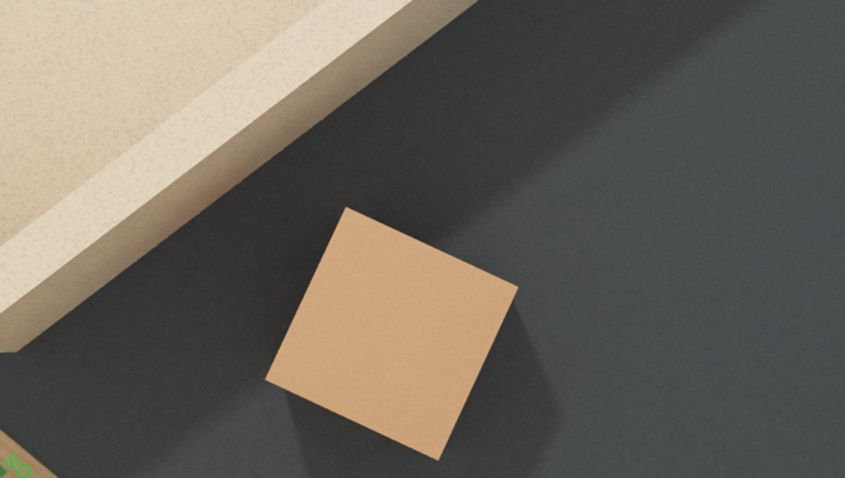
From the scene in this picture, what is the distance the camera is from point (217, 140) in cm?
44.4

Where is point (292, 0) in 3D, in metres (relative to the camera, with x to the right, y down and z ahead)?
(-0.037, -0.068, 0.519)

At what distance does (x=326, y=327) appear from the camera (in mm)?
468

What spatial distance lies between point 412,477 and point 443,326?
0.066 m

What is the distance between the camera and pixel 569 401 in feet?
1.692

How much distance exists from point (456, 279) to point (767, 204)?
0.345 ft

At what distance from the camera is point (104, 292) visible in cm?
51.8

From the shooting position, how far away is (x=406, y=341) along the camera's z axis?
0.467 meters

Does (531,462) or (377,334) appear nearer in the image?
(377,334)

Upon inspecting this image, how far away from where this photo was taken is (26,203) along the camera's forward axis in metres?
0.516

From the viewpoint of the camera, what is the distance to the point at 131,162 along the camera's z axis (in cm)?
44.4

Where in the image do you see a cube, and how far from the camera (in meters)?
(392, 334), 0.468 meters

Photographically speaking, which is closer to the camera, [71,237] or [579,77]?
[71,237]

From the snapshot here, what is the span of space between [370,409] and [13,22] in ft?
0.516

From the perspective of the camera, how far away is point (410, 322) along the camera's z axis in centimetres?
46.8

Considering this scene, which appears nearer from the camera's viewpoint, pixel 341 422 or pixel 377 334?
pixel 377 334

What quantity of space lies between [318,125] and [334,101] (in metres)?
0.017

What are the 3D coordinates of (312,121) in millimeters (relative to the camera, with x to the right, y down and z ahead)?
(-31, -33, 512)
